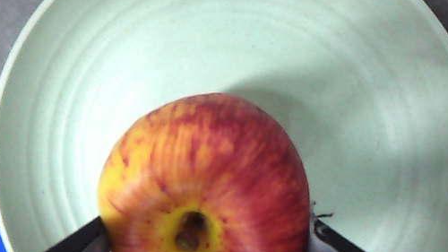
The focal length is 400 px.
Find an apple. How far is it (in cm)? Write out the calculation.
Position in the image: (204, 189)
Endpoints: (110, 237), (304, 175)
Size in pixels = √((304 − 110)² + (237 − 175)²) = 204 px
True size ≈ 5.9 cm
Distance = focal length × true size / size in pixels = 400 × 5.9 / 204 = 11.6 cm
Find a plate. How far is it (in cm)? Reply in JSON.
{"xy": [292, 22], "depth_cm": 16.8}
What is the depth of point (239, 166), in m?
0.107
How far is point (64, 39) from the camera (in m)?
0.174
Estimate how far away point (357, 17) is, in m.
0.160
